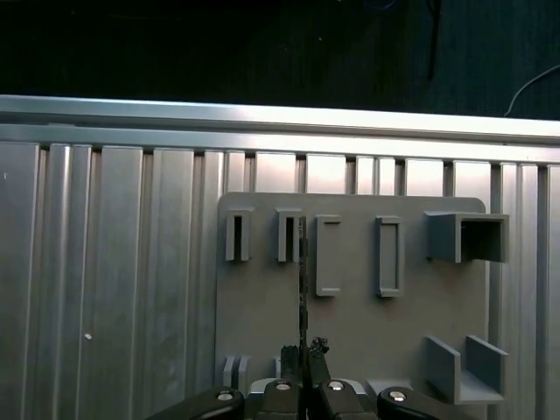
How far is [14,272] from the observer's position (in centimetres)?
25.8

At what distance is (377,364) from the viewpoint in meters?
0.261

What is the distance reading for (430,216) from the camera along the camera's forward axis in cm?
25.9

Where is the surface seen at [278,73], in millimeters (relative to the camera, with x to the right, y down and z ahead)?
(-1, -436, 1064)

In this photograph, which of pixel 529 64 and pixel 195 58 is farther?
pixel 529 64

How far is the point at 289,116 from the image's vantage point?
26.9 centimetres

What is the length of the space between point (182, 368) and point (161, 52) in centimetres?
103.8

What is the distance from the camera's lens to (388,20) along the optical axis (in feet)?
3.591

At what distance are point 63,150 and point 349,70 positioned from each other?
0.987 m

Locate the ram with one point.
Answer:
(304, 272)

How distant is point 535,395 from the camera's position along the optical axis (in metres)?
0.274

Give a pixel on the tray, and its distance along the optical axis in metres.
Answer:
[350, 325], 0.261 metres

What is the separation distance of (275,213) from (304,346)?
12.7 cm

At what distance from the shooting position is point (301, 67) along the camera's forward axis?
1.069m

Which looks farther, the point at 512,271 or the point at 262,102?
the point at 262,102

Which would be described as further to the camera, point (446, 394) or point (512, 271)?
point (512, 271)

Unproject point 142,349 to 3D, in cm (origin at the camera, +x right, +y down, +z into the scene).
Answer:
(-10.3, 10.2, 26.1)

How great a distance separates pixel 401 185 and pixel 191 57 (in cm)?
97.4

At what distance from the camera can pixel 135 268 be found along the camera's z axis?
262 mm
